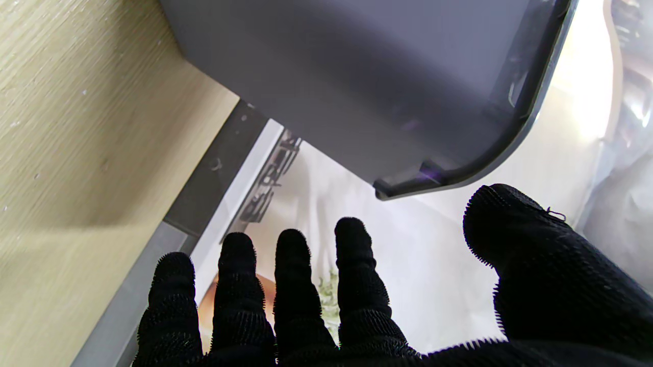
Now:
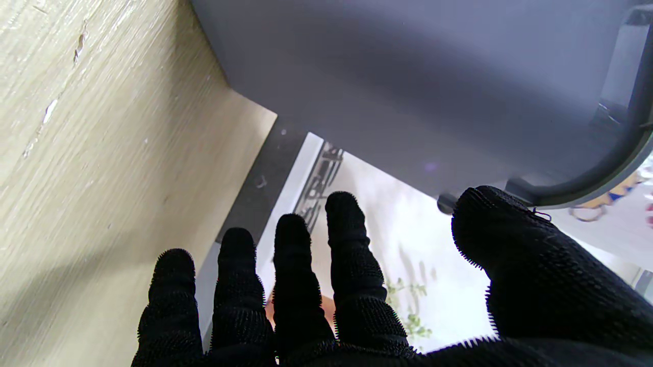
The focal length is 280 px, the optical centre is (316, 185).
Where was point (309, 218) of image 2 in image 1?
[261, 204]
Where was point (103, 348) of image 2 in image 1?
[22, 312]
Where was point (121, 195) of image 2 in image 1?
[51, 145]
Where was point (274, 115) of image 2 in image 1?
[236, 98]
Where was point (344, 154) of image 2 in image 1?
[301, 145]
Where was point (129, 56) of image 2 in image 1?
out of view
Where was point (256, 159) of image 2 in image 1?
[213, 141]
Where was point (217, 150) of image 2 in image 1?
[167, 121]
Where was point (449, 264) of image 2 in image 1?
[390, 257]
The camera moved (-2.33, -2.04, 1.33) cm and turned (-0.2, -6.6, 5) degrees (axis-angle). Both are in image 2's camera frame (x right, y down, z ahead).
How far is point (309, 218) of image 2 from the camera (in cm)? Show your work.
Match in image 1: (261, 204)
Lens distortion: small
With the camera's turn undone = (261, 204) rotated by (0.2, 6.6, -5) degrees = (296, 206)
Parallax in x = 296 - 309 = -13 px
Pixels from centre = 296 - 316 = -20 px
Depth = (focal length · move right - pixels from centre · move ahead) / parallax = (280 · (-2.33) - (-20) · 1.33) / (-13) = (-652.4 - (-26.6)) / (-13) = -625.8 / (-13) = 48.1 cm
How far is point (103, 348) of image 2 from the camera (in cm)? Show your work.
Match in image 1: (22, 312)
Lens distortion: too large to triangulate
Depth by eye ≈ 27.0 cm
